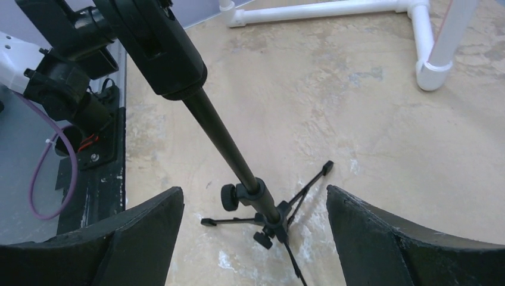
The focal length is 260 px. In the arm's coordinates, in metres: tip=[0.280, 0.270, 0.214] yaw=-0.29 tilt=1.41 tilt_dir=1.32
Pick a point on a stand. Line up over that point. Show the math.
Stand: pixel (435, 50)
Spot straight below the gripper: (291, 253)
Gap right in the image ≈ 0.209 m
Gap up in the image ≈ 0.223 m
Image right, in the arm's axes = (cos(yaw), sin(yaw)) = (cos(-0.29), sin(-0.29)) = (0.958, -0.286)
Image up, in the arm's axes = (-sin(yaw), cos(yaw)) = (0.286, 0.958)
Move = gap right * image right + gap up * image up = 0.209 * (0.958, -0.286) + 0.223 * (0.286, 0.958) = (0.264, 0.154) m
Goal = tip + move = (0.280, 0.270) + (0.264, 0.154) = (0.544, 0.424) m
Distance to move = sqrt(0.264^2 + 0.154^2) = 0.306 m
Already lined up (within 0.02 m)? 0.306 >= 0.02, so no
